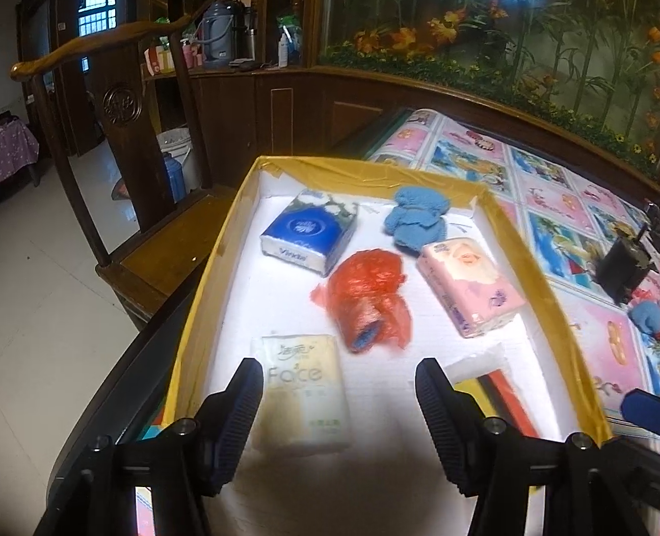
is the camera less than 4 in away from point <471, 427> Yes
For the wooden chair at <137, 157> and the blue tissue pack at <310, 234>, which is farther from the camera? The wooden chair
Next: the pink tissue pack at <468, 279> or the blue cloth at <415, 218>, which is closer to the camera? The pink tissue pack
